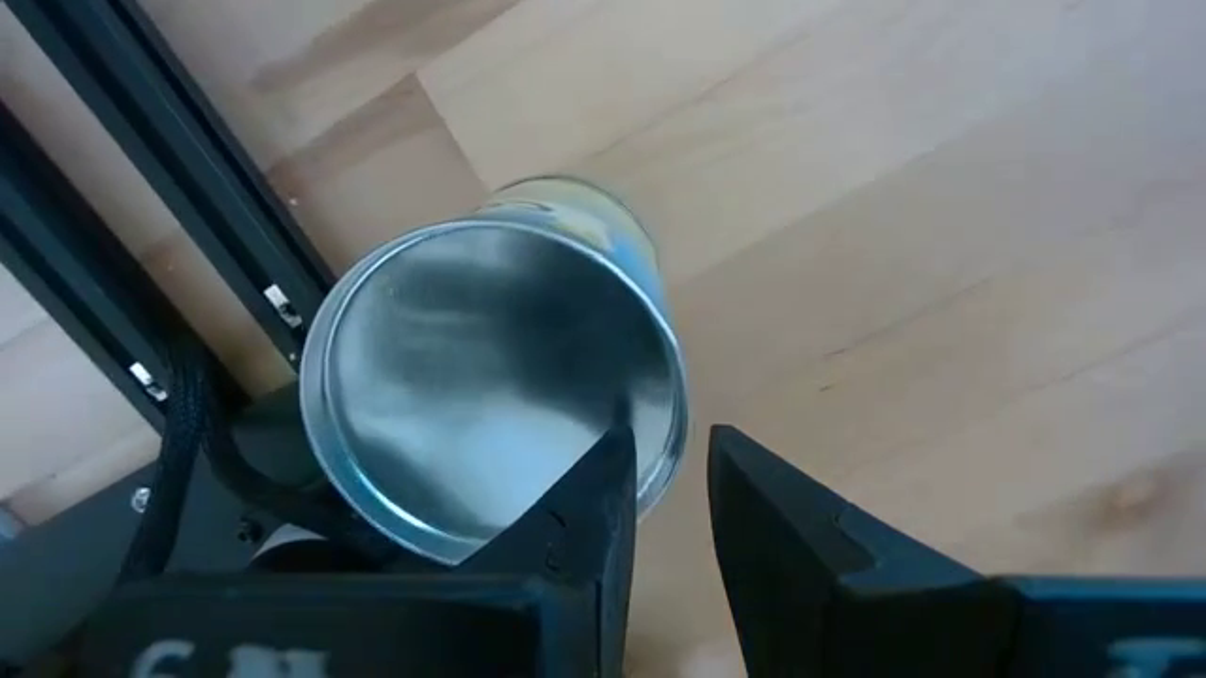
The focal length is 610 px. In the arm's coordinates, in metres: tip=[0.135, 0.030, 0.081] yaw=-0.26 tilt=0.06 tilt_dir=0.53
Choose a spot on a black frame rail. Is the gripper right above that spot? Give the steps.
Black frame rail: pixel (98, 38)
Going straight down, the gripper lands at: (657, 426)
Gap right in the image ≈ -0.144 m
Gap up in the image ≈ 0.082 m
Image right, in the arm's axes = (cos(yaw), sin(yaw)) = (cos(-0.26), sin(-0.26)) = (0.966, -0.257)
Image up, in the arm's axes = (-sin(yaw), cos(yaw)) = (0.257, 0.966)
Move = gap right · image right + gap up · image up = -0.144 · (0.966, -0.257) + 0.082 · (0.257, 0.966) = (-0.118, 0.116) m
Target = tip + move = (0.135, 0.030) + (-0.118, 0.116) = (0.017, 0.146) m
Distance to move = √((-0.118)² + 0.116²) = 0.165 m
Lined up (within 0.02 m)? 0.165 ≥ 0.02, so no
